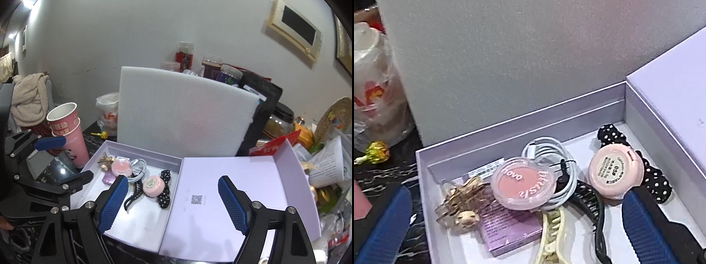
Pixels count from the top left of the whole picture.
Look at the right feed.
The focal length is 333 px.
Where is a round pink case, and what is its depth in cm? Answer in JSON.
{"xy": [616, 170], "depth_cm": 27.5}
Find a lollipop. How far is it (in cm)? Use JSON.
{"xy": [375, 152], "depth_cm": 35.9}
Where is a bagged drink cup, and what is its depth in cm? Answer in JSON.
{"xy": [358, 80], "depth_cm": 32.6}
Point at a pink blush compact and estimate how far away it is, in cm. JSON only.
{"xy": [522, 183], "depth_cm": 26.7}
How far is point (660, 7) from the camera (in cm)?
30.0
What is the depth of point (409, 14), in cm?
29.7
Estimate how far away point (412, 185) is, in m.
0.34
